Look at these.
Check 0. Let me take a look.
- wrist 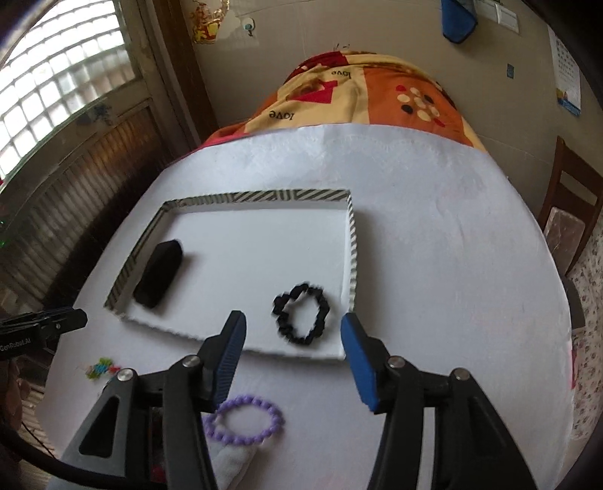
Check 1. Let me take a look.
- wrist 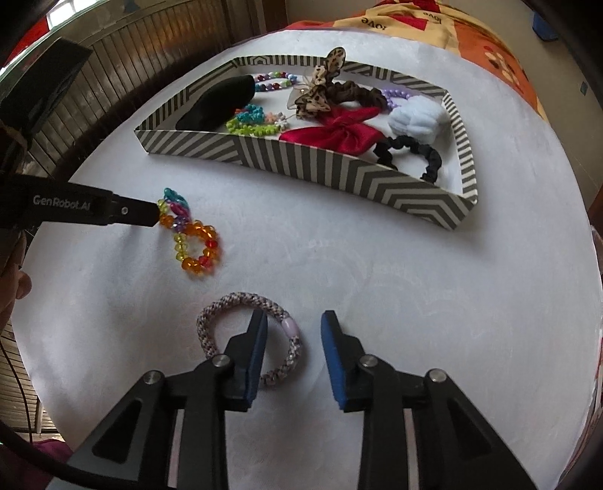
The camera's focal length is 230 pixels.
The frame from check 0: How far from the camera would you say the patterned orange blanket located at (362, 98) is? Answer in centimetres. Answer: 40.1 centimeters
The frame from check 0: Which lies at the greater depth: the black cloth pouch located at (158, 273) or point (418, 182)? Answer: point (418, 182)
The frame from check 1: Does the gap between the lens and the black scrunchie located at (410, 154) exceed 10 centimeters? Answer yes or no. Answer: yes
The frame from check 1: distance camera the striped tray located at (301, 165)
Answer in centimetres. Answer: 15.7 centimeters
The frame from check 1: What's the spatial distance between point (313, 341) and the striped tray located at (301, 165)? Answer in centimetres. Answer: 11.8 centimeters
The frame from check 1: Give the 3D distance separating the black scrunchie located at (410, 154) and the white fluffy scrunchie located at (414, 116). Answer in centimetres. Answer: 3.8 centimeters
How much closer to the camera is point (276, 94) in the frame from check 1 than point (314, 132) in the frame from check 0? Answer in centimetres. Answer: 14.0 centimeters
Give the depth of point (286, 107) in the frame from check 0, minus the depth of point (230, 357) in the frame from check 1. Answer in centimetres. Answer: 34.3 centimeters
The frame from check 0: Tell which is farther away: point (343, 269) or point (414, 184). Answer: point (414, 184)
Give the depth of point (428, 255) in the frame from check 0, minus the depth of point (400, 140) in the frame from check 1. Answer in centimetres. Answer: 9.0 centimeters
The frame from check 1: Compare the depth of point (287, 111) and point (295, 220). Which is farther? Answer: point (287, 111)
